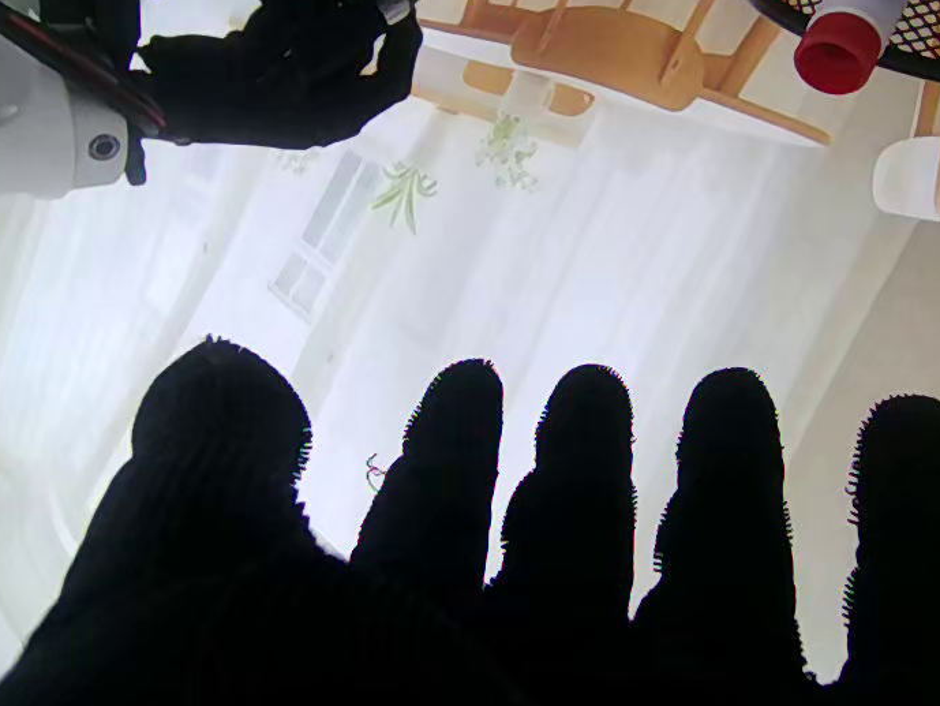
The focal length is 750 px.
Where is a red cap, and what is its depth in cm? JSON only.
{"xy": [836, 59], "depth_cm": 13.7}
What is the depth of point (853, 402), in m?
0.415
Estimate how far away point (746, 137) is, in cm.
47.2
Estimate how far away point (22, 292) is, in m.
0.938
